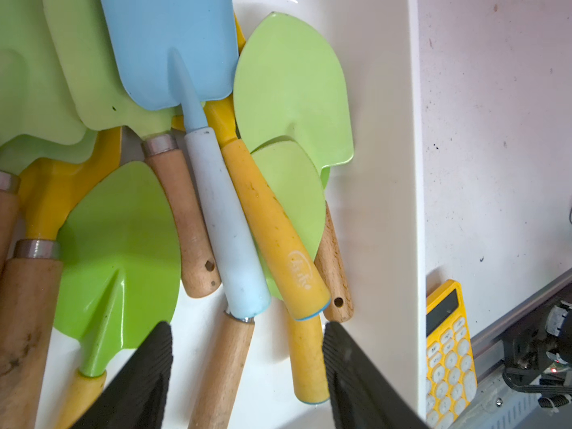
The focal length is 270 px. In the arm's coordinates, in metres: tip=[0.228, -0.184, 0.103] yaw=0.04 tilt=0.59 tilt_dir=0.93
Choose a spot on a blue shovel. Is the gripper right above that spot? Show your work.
Blue shovel: at (168, 23)
Going straight down, the gripper lands at: (205, 282)
Gap right in the image ≈ -0.019 m
Gap up in the image ≈ 0.126 m
Image right, in the arm's axes = (cos(yaw), sin(yaw)) = (cos(0.04), sin(0.04)) = (0.999, 0.040)
Image up, in the arm's axes = (-sin(yaw), cos(yaw)) = (-0.040, 0.999)
Move = gap right × image right + gap up × image up = -0.019 × (0.999, 0.040) + 0.126 × (-0.040, 0.999) = (-0.024, 0.125) m
Target = tip + move = (0.228, -0.184) + (-0.024, 0.125) = (0.204, -0.059) m
Length of the move = √((-0.024)² + 0.125²) = 0.127 m
Lined up (within 0.02 m)? 0.127 ≥ 0.02, so no
